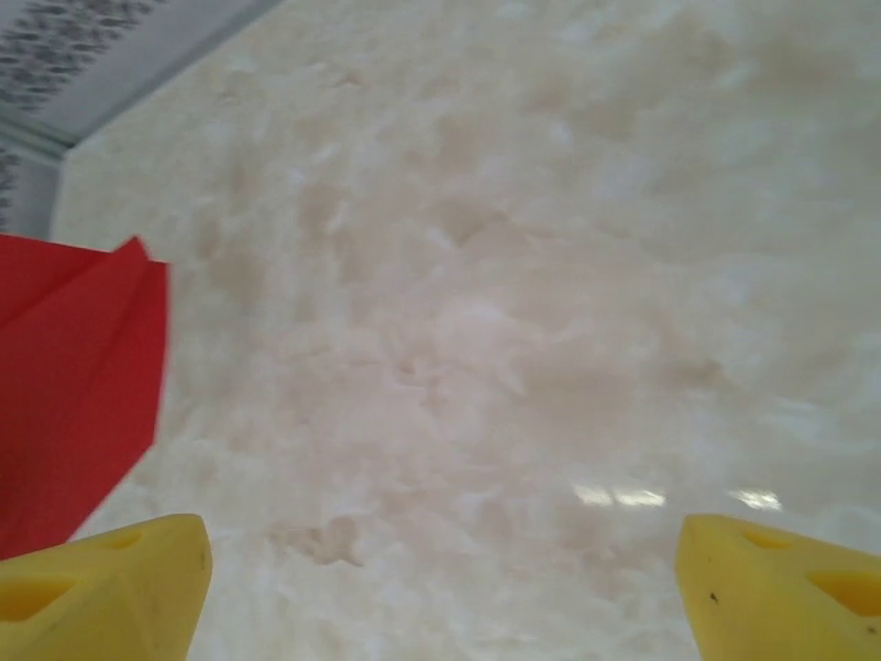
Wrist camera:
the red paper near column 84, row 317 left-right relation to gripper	left
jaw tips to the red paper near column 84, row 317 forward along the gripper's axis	14.4 centimeters
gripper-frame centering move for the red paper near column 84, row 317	left: 15.4 centimeters, down: 2.1 centimeters
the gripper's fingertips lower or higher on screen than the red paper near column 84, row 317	lower
